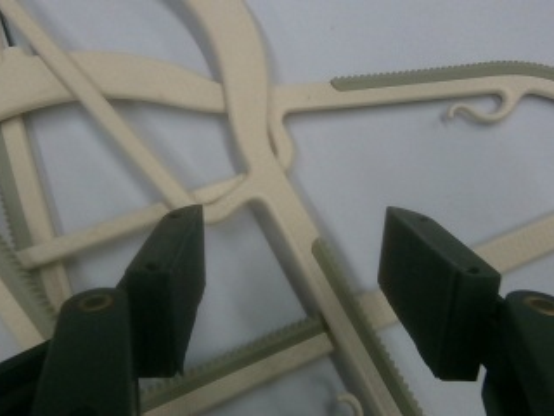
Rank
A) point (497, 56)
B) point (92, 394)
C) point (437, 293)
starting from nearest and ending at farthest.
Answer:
point (92, 394)
point (437, 293)
point (497, 56)

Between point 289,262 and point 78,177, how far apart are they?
76 millimetres

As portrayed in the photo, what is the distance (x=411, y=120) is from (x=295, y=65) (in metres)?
0.05

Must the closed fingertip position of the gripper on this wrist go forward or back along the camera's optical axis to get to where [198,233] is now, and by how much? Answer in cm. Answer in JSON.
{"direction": "back", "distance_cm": 2.4}

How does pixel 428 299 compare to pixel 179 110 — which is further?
pixel 179 110

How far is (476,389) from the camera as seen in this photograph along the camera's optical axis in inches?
4.37

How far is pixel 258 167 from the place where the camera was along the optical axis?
5.04 inches

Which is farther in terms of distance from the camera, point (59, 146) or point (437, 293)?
point (59, 146)

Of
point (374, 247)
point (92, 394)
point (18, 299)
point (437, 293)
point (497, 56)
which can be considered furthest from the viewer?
point (497, 56)

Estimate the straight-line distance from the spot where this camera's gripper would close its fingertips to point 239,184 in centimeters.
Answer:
2.5

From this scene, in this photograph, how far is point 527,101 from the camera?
149 mm

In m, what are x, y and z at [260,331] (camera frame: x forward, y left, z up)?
(0.117, 0.005, -0.039)

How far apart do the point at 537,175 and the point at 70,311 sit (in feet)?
0.51

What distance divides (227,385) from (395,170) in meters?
0.09

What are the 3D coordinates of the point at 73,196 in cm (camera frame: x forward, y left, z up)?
(12.1, 6.7, 0.4)

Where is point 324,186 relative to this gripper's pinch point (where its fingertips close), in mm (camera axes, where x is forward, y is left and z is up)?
(19, -13, 14)

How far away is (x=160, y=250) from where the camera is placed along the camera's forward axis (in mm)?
72

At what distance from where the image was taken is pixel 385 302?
0.405ft

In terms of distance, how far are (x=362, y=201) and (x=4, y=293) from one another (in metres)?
0.12

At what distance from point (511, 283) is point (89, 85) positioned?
15.8 cm

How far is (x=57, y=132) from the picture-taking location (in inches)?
4.93

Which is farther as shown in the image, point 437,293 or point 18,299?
point 18,299

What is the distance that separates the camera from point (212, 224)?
0.12 metres

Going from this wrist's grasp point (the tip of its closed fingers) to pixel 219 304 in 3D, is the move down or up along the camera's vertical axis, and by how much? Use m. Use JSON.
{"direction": "down", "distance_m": 0.024}

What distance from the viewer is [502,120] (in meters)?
0.15

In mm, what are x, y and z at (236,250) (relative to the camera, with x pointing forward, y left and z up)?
(122, 13, -14)

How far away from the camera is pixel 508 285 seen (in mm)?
130
